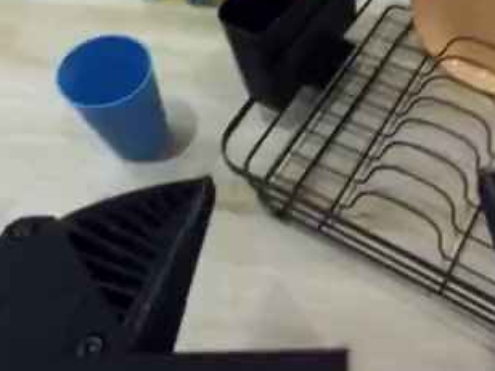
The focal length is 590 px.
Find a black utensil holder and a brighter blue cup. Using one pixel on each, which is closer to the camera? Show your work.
Black utensil holder: at (286, 21), depth ≈ 47.0 cm
Brighter blue cup: at (103, 74), depth ≈ 51.8 cm
Compare the depths: 47.0 < 51.8
Answer: black utensil holder
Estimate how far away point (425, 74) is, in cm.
59.9
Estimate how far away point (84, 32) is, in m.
0.64
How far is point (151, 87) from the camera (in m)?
0.48
